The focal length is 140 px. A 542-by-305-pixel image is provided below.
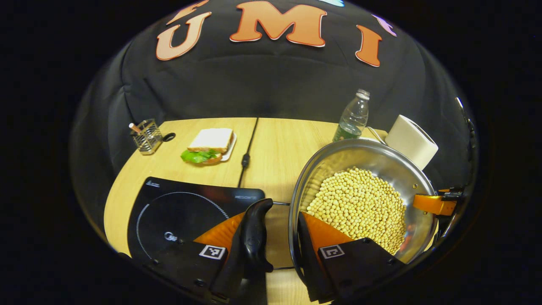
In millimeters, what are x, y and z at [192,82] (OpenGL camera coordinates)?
(-311, 319, -390)

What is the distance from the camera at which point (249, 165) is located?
331 mm

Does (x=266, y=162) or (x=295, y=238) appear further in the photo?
(x=266, y=162)

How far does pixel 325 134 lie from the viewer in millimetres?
468

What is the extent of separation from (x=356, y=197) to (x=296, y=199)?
0.13 meters

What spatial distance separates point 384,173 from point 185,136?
1.856 ft

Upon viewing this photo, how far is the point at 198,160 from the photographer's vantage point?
0.28m

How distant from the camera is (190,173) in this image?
0.28 metres

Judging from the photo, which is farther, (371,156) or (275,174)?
(275,174)

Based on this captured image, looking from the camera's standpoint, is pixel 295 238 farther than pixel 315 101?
No

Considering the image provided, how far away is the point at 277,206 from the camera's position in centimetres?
22.8

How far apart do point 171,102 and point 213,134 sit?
0.37 metres

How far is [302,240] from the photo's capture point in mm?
82

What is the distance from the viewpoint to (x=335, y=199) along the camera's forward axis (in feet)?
0.58

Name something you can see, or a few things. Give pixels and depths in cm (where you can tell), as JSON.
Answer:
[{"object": "pot", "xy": [360, 199], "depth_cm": 17.0}, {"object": "sandwich", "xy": [209, 146], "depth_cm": 31.0}, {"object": "wooden table", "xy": [275, 144], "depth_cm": 40.3}, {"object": "white appliance", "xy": [410, 140]}, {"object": "wire holder", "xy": [146, 135]}, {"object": "induction cooktop", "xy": [182, 211], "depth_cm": 16.8}]

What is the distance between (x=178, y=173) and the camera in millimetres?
267

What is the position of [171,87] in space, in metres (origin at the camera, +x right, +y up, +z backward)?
(-0.431, 0.327, -0.389)

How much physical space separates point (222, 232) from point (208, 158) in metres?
0.24
